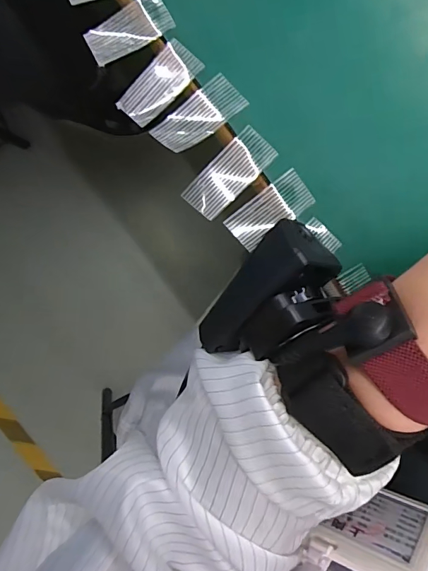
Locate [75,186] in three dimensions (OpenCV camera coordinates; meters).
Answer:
(-0.427, -0.307, 1.288)

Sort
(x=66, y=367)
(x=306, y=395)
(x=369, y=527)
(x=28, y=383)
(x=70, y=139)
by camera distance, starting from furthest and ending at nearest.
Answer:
1. (x=66, y=367)
2. (x=28, y=383)
3. (x=70, y=139)
4. (x=369, y=527)
5. (x=306, y=395)

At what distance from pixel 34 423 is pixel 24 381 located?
0.157 m

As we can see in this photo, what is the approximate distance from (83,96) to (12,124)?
39.5cm

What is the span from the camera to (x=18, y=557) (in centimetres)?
21.6

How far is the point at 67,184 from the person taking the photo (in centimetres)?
128.0

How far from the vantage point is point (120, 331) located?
4.055 ft

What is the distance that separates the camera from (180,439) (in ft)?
0.657

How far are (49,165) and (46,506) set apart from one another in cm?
110.0

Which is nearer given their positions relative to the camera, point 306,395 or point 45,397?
point 306,395

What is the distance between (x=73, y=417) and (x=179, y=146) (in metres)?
1.181

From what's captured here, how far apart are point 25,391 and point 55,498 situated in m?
0.899

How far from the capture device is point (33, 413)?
108.6cm

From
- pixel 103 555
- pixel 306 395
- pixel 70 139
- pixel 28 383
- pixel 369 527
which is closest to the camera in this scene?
pixel 306 395

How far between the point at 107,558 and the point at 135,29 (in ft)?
0.828

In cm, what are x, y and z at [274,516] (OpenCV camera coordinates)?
(2.6, 9.9, 17.9)

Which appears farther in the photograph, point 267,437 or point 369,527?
point 369,527

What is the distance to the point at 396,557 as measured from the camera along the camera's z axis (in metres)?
0.230

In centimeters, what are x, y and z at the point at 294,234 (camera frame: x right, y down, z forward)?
(3.6, -2.3, 18.5)

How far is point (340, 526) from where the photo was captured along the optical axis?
0.254m

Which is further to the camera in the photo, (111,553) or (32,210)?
(32,210)

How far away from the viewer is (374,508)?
0.269 metres

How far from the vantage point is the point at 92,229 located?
1513 millimetres
